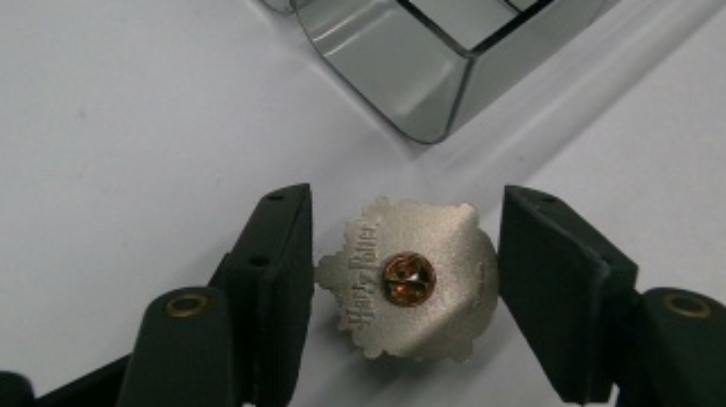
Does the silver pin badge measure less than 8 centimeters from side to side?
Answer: Yes.
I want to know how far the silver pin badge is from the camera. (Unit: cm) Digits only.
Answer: 9.4
